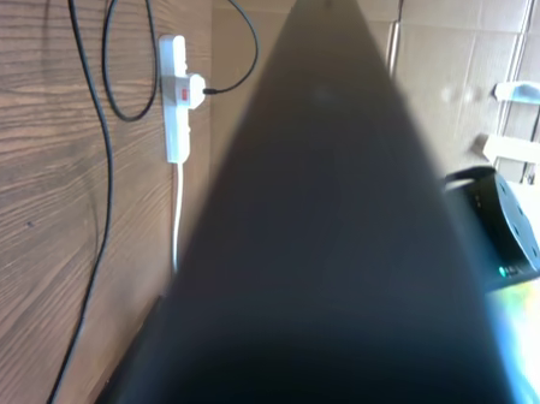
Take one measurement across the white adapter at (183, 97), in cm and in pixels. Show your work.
True size ≈ 19.7 cm
Edge pixels: (178, 35), (189, 153)
Apparent size = √((189 − 178)² + (153 − 35)²) = 119 px
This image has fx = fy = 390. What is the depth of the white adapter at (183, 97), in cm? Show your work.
Distance from the camera = focal length × true size ÷ apparent size = 390 × 19.7 ÷ 119 = 64.6 cm
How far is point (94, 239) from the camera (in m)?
0.430
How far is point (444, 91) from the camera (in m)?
0.971
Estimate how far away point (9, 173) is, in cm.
29.3
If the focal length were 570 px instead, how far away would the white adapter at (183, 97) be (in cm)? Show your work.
Distance from the camera = focal length × true size ÷ apparent size = 570 × 19.7 ÷ 119 = 94.4 cm
